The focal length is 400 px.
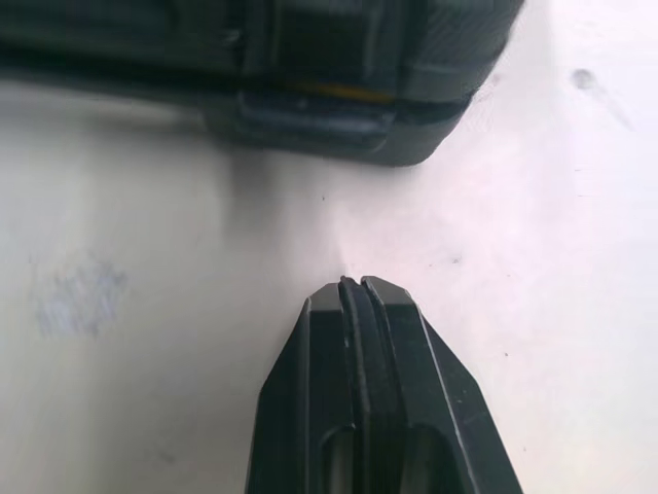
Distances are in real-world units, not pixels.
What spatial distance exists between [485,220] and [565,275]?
0.026 m

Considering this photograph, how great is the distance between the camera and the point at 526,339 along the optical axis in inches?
4.06

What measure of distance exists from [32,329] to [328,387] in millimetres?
75

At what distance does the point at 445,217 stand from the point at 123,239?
82 mm

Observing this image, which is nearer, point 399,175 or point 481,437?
point 481,437

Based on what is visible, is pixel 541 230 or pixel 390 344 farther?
pixel 541 230

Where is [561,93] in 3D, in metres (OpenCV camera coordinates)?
(0.069, -0.046, 0.119)

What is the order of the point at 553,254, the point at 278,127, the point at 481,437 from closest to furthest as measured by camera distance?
the point at 481,437, the point at 278,127, the point at 553,254

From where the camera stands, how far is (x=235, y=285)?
98 millimetres

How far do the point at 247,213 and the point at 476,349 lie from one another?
6.7cm

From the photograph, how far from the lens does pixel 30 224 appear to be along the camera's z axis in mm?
98

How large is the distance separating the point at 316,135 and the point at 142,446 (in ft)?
0.252

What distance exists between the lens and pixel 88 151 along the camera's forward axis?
101 mm

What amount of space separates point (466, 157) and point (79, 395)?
0.113 m

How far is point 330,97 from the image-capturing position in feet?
0.263

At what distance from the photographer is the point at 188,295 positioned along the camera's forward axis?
3.79 inches

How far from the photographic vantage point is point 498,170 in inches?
4.42

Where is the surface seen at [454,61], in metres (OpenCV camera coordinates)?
(0.021, -0.032, 0.068)

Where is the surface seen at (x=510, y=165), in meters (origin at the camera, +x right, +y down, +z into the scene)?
(0.051, -0.023, 0.113)

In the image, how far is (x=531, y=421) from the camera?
99mm

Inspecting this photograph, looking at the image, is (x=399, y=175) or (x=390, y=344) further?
(x=399, y=175)

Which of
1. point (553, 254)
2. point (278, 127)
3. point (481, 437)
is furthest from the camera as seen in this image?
point (553, 254)

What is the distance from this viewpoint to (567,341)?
0.341 ft
